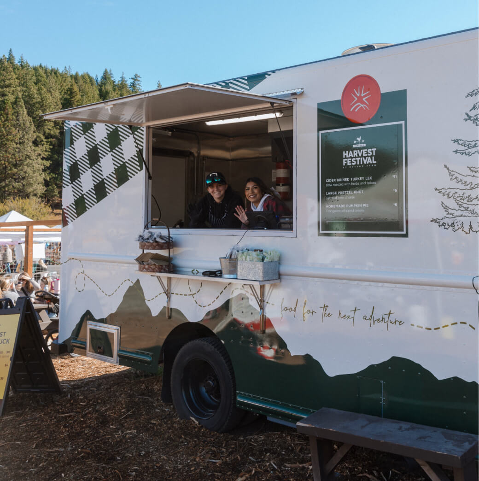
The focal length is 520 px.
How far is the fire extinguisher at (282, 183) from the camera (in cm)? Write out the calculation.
Opposite edges: (284, 161), (284, 200)
Real size ≈ 36.7 cm
Apparent size = 200 - 161 = 39 px
Distance from the camera = focal length * real size / apparent size = 520 * 36.7 / 39 = 489.3 cm
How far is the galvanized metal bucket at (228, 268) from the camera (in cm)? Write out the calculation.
Opposite edges: (228, 257), (228, 278)
Real size ≈ 15.3 cm
Apparent size = 278 - 257 = 21 px
Distance from the camera = focal length * real size / apparent size = 520 * 15.3 / 21 = 378.9 cm
